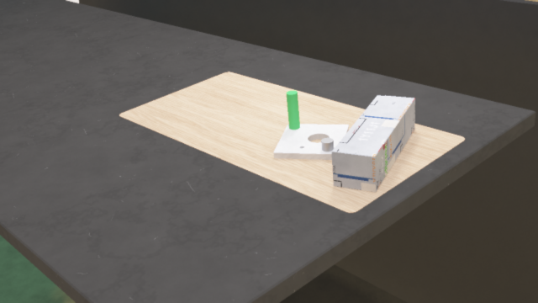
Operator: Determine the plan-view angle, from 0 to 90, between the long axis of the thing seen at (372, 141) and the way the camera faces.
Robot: 28°
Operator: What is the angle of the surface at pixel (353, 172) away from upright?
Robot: 0°
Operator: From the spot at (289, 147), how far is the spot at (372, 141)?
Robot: 0.16 metres
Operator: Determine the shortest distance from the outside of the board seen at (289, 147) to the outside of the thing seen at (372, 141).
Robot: 0.02 metres
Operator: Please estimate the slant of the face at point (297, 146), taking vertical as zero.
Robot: 89°
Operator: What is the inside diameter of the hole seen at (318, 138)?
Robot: 0.04 metres
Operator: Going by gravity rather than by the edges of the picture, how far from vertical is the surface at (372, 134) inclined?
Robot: 90°
